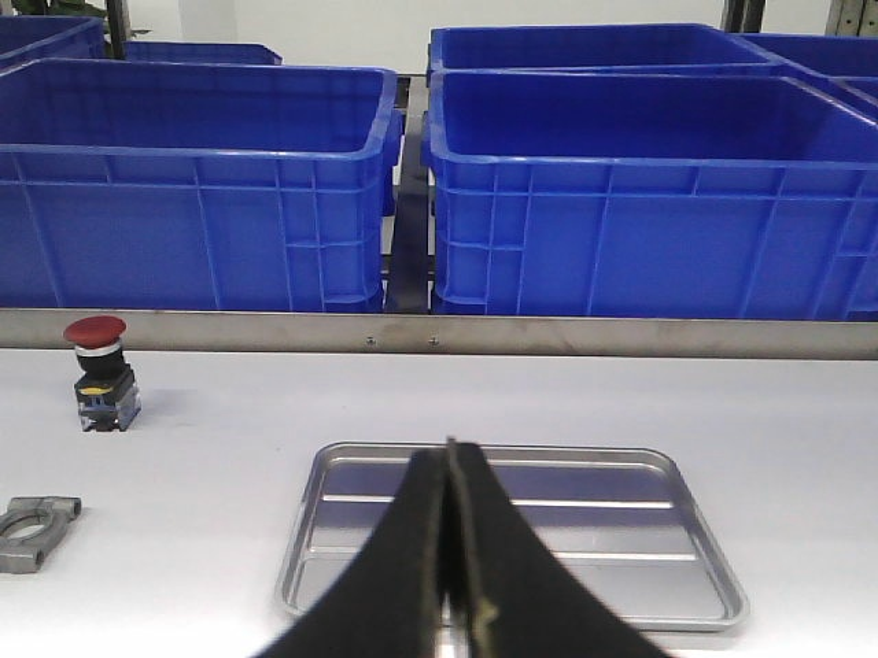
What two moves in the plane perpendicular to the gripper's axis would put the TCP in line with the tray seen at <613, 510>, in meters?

It's 0.103 meters right and 0.184 meters down.

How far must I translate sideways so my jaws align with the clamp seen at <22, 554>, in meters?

Something like 0.220 meters left.

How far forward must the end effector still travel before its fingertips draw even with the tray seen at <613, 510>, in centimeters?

24.5 centimeters forward.

